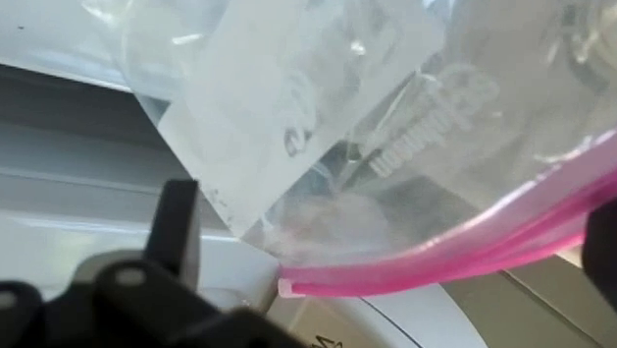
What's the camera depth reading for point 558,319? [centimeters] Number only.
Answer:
65.5
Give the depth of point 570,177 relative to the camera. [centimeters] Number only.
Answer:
16.1
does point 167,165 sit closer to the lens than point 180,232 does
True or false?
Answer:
False
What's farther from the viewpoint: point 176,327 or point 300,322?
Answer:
point 300,322
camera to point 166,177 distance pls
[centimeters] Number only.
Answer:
41.6
